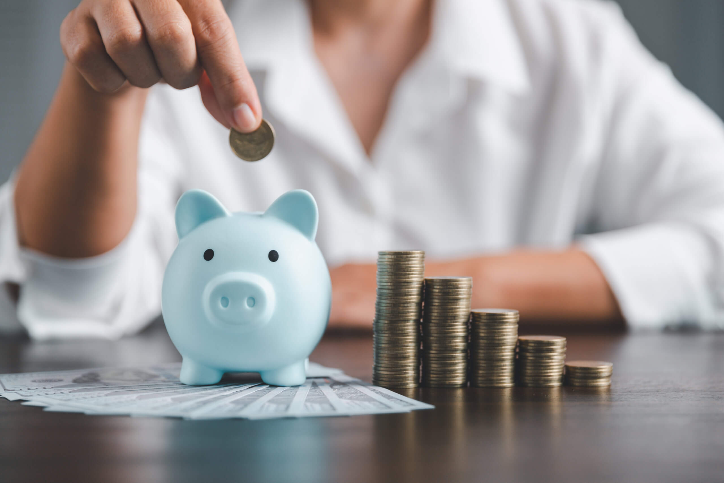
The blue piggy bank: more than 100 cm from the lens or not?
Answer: No.
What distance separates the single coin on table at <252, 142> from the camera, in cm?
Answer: About 52.1 cm.
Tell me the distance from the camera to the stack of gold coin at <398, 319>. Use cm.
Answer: Depth: 46.0 cm.
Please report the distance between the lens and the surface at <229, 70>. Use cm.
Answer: 50.5 cm, roughly.
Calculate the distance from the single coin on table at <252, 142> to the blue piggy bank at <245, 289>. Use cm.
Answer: Looks like 11.3 cm.
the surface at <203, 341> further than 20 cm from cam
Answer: Yes.
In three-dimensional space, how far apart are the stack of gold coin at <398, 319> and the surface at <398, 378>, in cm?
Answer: Best guess: 2.9 cm.
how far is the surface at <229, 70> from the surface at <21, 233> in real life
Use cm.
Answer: Estimated: 28.9 cm.
